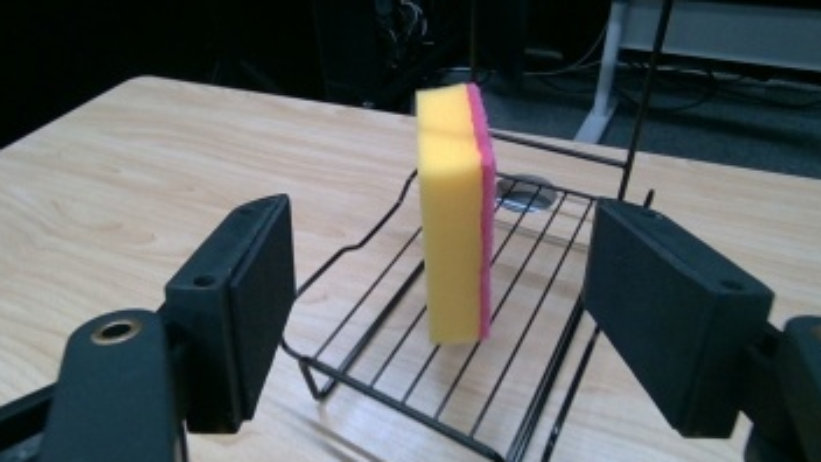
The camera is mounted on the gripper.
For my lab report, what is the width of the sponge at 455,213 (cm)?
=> Close to 2.8 cm.
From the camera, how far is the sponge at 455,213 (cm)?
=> It's about 20.1 cm away.
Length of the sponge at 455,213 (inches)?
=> Estimated 4.9 in.
